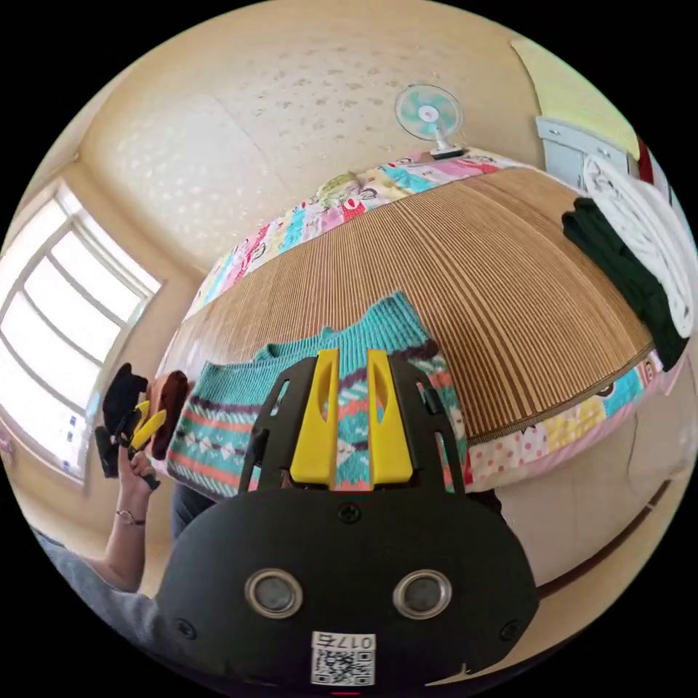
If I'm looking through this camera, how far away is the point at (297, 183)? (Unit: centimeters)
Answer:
119.7
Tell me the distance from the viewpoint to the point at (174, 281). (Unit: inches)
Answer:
60.6
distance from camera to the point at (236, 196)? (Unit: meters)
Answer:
1.218
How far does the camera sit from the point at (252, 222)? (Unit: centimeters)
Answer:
142.8
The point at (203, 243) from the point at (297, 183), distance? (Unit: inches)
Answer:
42.3
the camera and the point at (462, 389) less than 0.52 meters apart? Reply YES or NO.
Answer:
YES
